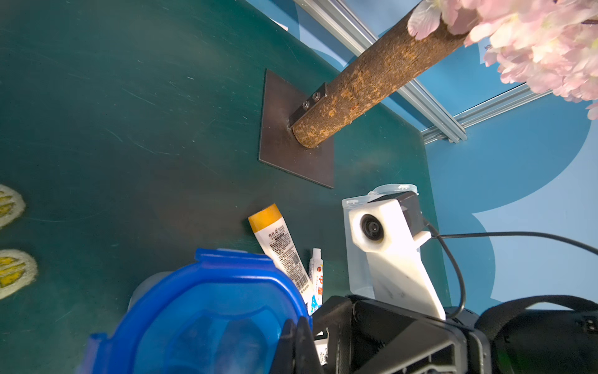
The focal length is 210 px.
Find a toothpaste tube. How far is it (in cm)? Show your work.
Pixel: (268, 226)
Endpoints: (260, 211), (308, 302)
Apparent size = √((308 - 260)² + (302 - 211)²) = 103 px
Real size ≈ 11.3 cm
Distance from the camera = focal length · real size / apparent size = 210 · 11.3 / 103 = 23.0 cm
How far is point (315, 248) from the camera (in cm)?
28.0
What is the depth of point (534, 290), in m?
0.48
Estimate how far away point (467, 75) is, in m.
0.48
